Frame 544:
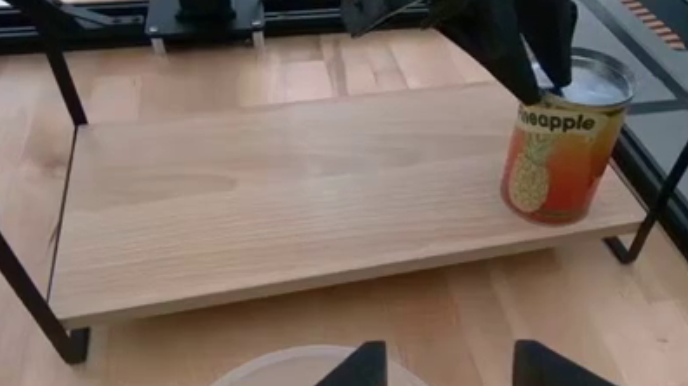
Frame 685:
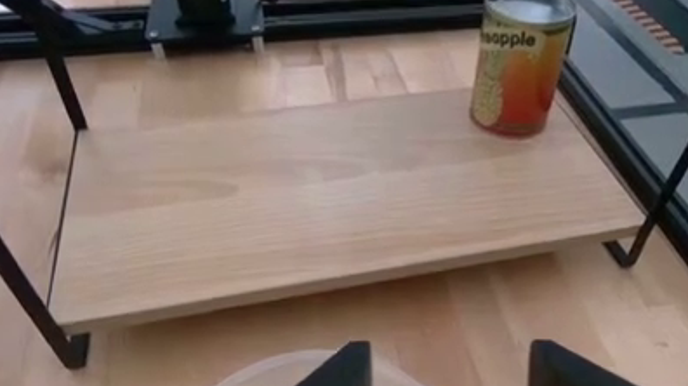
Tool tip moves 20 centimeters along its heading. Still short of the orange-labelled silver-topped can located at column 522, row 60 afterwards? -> yes
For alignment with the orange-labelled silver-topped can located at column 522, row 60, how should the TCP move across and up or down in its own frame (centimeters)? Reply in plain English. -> I'd say 7.3 centimeters right and 5.7 centimeters up.
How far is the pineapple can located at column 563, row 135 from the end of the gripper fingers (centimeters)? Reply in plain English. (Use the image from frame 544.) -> About 27.9 centimeters from the pineapple can located at column 563, row 135.
